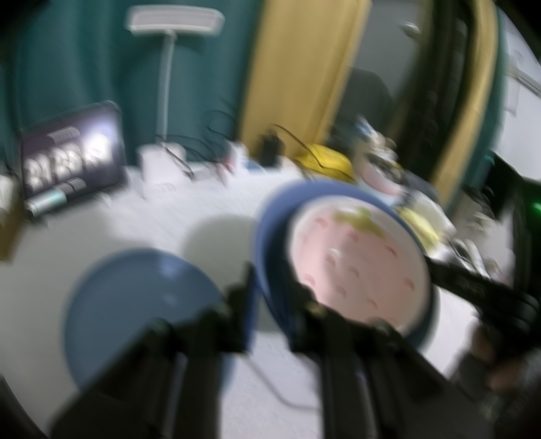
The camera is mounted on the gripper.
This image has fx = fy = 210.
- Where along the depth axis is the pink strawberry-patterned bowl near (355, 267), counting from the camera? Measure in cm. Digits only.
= 17.8
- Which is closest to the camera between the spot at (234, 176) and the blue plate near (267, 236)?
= blue plate near (267, 236)
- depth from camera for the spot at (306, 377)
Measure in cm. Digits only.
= 17.1
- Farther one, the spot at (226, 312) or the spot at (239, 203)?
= spot at (239, 203)
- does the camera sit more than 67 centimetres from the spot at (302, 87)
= nope
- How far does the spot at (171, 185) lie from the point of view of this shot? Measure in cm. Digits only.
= 36.7
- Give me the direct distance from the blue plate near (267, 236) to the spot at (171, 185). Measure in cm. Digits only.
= 30.7
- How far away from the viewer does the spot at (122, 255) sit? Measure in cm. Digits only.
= 19.2
